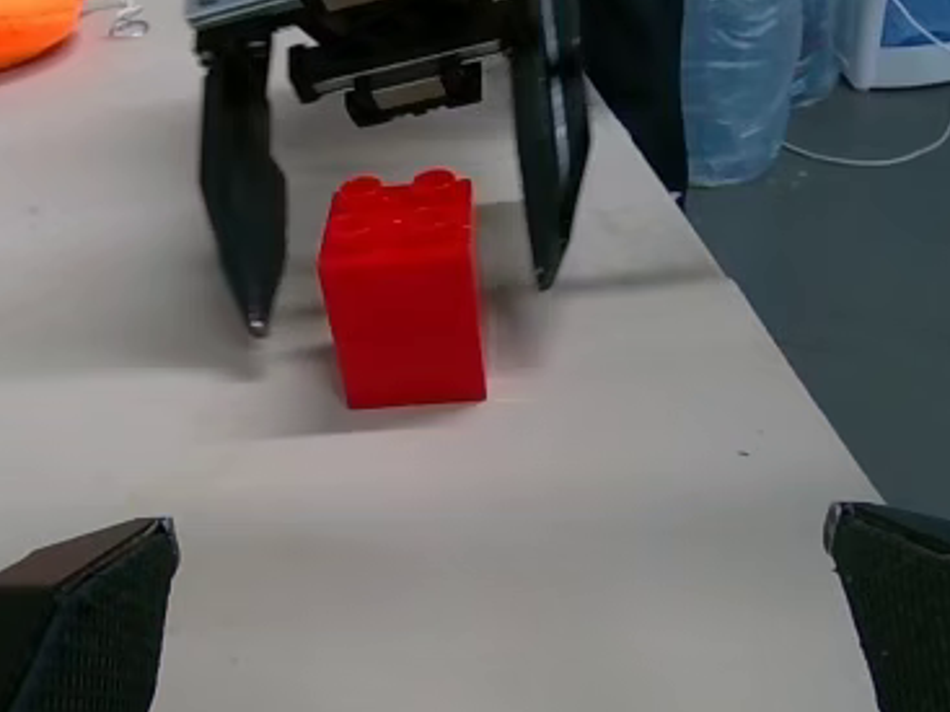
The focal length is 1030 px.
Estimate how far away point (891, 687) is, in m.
0.089
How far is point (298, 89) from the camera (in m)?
0.264
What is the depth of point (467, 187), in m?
0.221
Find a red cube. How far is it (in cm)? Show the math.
Pixel: (402, 301)
Edge pixels: (392, 182), (406, 404)
Span in the image = √((406 − 392)² + (404 − 182)²) = 222 px
Real span ≈ 4.9 cm
Distance from the camera = focal length × real span / span in the image = 1030 × 4.9 / 222 = 22.7 cm
